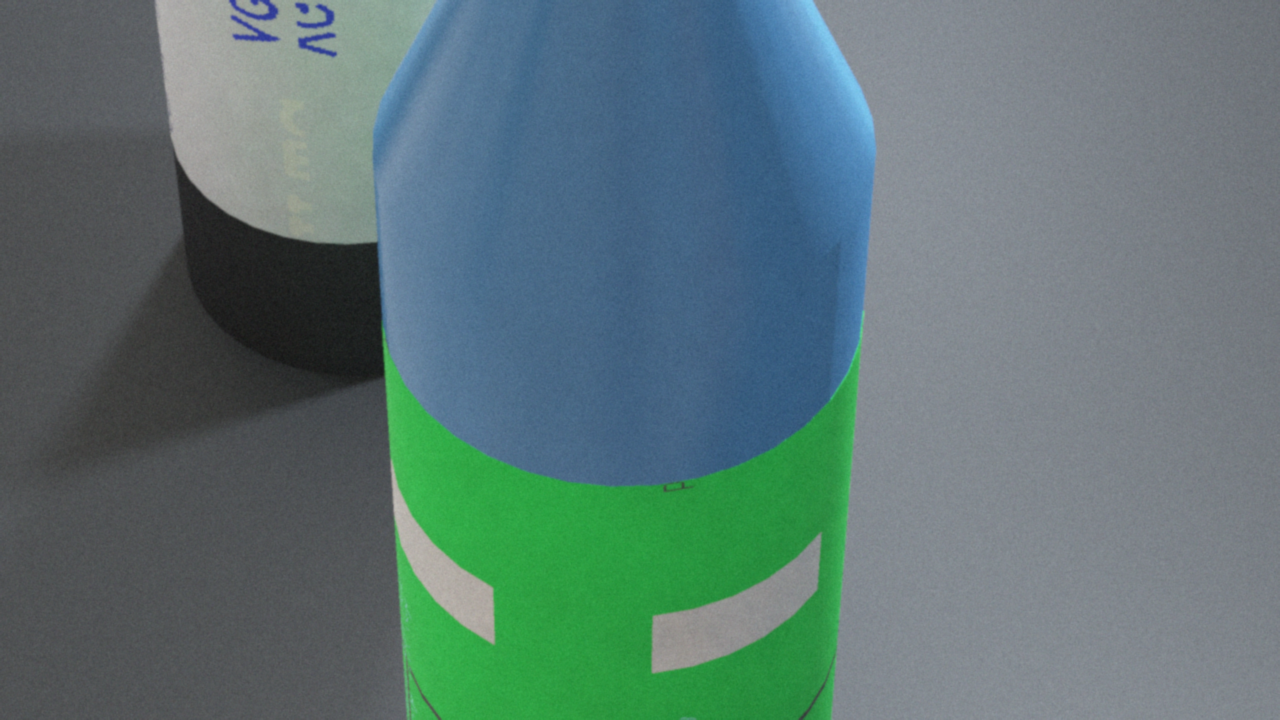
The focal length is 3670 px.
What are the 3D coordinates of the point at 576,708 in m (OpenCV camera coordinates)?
(-0.010, 0.057, 0.597)

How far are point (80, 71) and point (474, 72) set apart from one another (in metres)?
0.328

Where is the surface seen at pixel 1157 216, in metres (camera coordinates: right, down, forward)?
(0.114, -0.032, 0.805)

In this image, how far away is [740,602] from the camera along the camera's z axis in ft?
1.914

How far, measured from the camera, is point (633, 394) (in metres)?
0.539

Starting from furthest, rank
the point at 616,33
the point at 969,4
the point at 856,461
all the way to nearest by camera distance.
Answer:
1. the point at 969,4
2. the point at 856,461
3. the point at 616,33

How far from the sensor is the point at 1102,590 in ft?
2.410

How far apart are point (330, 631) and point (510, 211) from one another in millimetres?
219

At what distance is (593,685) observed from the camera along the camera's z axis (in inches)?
23.29

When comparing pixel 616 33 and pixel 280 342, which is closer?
pixel 616 33

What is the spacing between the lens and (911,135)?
822 millimetres

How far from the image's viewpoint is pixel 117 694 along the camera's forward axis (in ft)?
2.346

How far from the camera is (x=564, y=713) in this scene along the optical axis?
0.599m

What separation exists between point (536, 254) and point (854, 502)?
0.774 ft

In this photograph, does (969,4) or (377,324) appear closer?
(377,324)

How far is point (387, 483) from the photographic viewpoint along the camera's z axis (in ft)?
2.466

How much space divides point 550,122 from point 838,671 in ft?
0.756

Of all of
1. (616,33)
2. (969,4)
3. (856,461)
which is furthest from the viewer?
(969,4)

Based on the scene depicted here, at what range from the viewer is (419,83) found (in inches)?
21.12

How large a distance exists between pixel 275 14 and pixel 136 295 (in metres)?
0.110

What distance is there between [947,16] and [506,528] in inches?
12.30

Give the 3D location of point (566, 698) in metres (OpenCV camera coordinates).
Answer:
(-0.012, 0.055, 0.595)

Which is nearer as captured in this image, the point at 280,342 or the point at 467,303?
the point at 467,303
